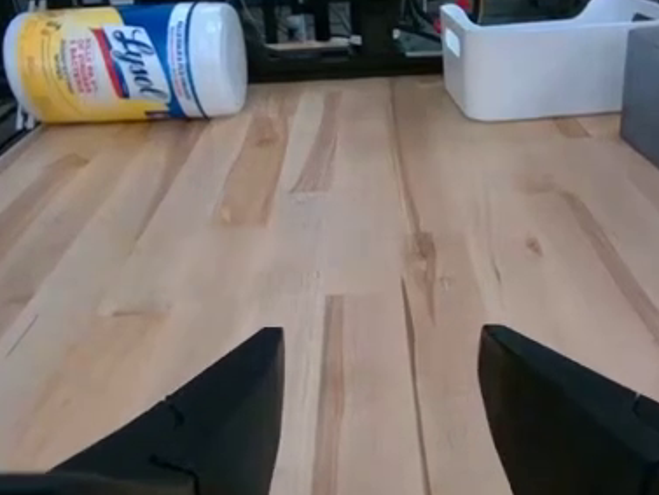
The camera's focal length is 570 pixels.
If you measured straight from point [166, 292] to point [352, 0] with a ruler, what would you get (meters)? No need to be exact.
0.44 m
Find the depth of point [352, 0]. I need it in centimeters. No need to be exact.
64 cm
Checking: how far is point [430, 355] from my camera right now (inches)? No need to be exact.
11 in
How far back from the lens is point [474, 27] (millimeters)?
500 mm
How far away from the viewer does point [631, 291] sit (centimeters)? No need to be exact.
31 cm
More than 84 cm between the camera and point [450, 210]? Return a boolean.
false
